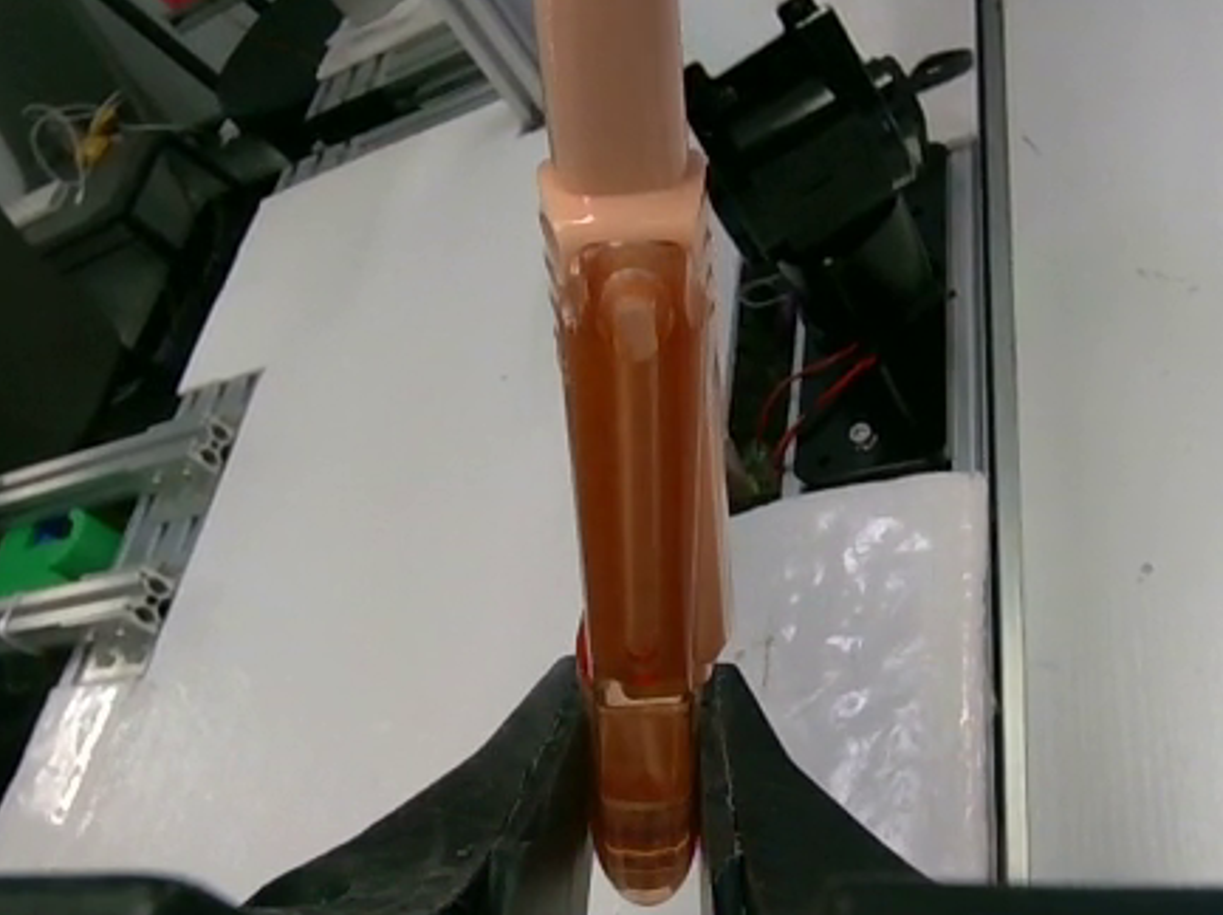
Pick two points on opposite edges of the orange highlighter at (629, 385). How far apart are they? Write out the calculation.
Real span: about 1.3 cm
Opposite edges: (564, 391), (716, 378)
Apparent span = sqrt((716 - 564)^2 + (391 - 378)^2) = 153 px
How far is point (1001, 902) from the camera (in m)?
0.034
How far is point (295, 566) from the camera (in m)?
0.647
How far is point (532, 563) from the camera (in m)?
0.555
